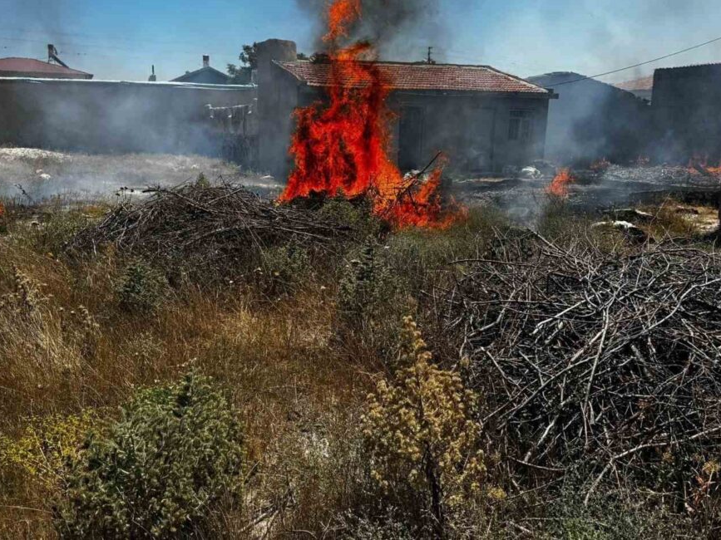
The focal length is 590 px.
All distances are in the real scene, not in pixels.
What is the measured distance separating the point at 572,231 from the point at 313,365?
3879mm

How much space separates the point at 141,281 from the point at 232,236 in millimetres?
1891

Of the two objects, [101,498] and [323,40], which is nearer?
[101,498]

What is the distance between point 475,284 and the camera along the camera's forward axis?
4.93 m

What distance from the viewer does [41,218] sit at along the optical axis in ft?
35.2

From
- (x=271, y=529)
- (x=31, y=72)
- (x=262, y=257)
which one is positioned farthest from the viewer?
(x=31, y=72)

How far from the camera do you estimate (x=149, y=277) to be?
5763 millimetres

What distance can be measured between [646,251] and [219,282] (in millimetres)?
4240

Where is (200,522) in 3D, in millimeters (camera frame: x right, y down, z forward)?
(-747, 1180, 2773)

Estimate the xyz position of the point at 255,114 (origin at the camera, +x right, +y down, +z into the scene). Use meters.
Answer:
(-4.84, -7.19, 27.37)

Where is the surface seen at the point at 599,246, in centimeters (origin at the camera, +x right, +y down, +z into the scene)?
(239, -24, 599)

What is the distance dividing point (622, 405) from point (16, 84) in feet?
100

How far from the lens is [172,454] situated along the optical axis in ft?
8.54

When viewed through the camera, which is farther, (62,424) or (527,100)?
(527,100)

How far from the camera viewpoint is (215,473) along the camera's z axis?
2753mm

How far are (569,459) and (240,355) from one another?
2501mm

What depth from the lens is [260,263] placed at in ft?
22.5

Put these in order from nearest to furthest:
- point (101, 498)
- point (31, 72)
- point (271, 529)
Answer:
point (101, 498)
point (271, 529)
point (31, 72)

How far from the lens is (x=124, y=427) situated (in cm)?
262

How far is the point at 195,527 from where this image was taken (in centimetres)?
268

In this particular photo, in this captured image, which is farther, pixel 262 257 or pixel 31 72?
pixel 31 72

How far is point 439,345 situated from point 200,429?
6.83 feet

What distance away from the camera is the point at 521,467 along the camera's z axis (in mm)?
3350
